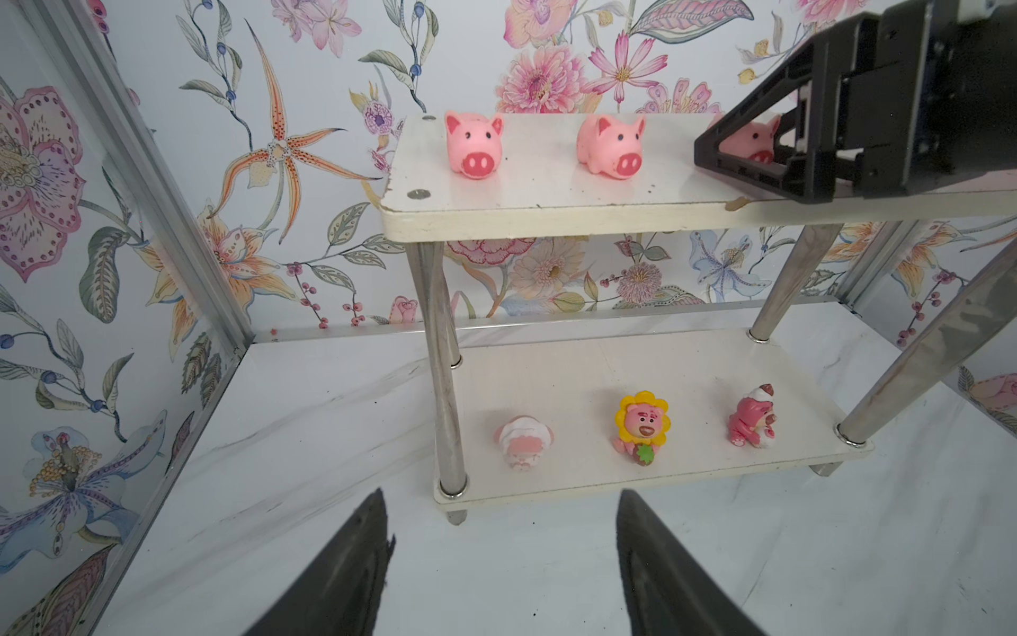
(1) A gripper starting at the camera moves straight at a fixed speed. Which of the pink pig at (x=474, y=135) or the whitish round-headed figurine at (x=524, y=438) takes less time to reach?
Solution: The pink pig
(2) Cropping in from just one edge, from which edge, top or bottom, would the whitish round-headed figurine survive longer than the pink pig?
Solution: Top
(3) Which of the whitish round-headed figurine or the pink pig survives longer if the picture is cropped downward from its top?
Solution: The whitish round-headed figurine
